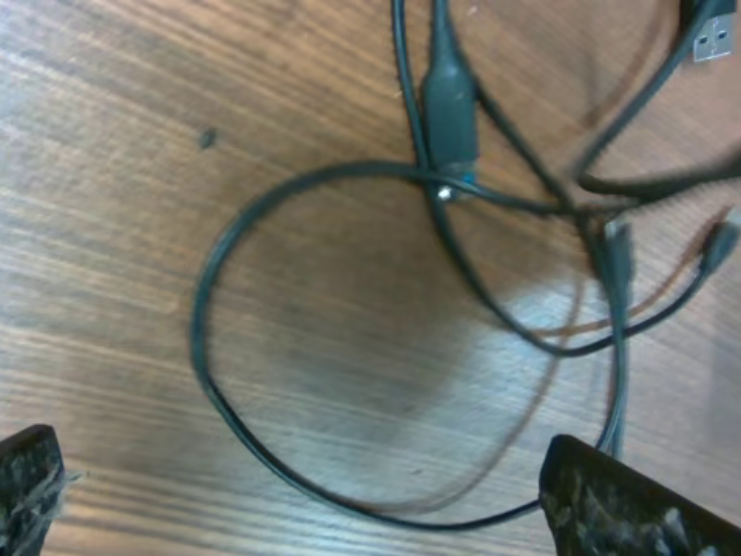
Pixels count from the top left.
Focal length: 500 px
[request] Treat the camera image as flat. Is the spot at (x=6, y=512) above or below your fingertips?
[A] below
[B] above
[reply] [A]
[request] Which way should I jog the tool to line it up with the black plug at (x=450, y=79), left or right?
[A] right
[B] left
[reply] [A]
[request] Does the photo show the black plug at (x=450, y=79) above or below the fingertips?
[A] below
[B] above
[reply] [B]
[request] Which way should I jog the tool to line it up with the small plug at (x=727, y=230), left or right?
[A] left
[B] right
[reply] [B]
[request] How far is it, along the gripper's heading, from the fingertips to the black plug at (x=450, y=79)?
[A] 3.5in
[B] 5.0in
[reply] [A]
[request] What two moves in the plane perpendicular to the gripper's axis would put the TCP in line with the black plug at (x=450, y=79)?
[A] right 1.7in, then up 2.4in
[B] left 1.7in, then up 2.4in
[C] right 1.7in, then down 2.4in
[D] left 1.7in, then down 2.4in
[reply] [A]
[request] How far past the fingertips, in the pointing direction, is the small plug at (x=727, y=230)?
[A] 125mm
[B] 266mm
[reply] [A]
